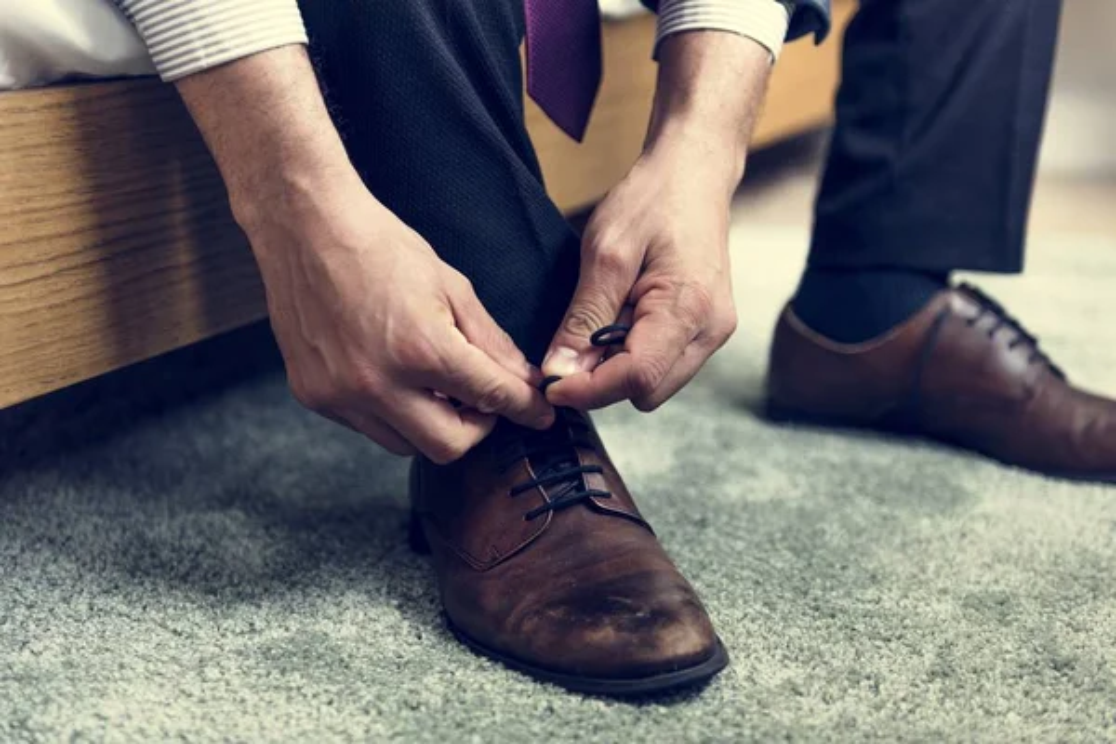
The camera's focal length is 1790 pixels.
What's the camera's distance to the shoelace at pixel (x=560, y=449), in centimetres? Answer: 92.0
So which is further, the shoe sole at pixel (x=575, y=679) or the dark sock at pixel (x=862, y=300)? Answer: dark sock
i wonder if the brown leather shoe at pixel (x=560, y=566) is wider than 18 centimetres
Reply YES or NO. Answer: NO
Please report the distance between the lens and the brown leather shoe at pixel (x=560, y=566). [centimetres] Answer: 87.8
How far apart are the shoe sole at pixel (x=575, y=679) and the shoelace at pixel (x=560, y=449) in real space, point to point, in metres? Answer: 0.129
